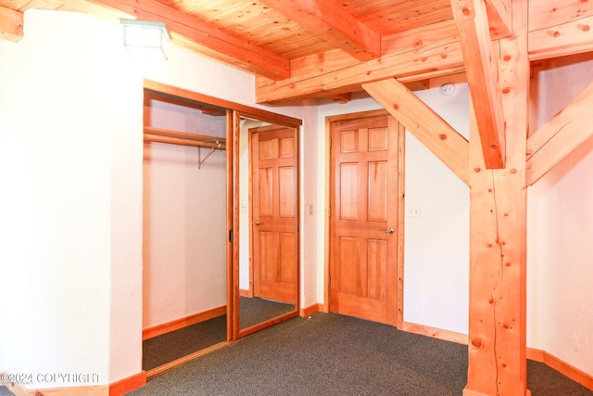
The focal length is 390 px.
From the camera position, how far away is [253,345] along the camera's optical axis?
3.23 m

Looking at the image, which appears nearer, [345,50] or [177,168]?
[345,50]

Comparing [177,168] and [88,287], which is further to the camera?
[177,168]

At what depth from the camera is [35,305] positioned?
2.42 m

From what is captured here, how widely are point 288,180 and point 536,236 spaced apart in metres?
2.21

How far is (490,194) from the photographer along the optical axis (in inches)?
88.9

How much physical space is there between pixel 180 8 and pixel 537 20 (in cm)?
206

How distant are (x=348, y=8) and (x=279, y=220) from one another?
2.18 metres

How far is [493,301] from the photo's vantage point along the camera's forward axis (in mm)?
2260

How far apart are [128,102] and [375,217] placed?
242cm

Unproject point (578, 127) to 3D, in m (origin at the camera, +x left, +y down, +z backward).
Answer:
(-1.46, -0.37, -2.03)

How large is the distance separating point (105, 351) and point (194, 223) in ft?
5.24

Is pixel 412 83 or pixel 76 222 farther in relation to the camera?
pixel 412 83

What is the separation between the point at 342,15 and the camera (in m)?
2.37

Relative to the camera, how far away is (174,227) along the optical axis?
3.68 meters

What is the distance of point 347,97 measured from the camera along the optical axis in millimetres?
3867

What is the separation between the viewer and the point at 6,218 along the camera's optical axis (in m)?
2.56

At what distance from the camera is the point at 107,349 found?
2.42 meters

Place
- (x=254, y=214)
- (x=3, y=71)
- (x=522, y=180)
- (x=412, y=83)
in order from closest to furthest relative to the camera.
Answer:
(x=522, y=180) < (x=3, y=71) < (x=412, y=83) < (x=254, y=214)

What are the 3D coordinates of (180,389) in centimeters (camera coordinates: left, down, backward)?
(74, 122, -250)

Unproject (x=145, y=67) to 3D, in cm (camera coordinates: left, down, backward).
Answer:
(101, -87, -261)

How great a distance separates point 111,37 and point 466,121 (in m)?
2.76

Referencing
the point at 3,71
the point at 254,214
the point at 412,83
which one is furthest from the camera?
the point at 254,214
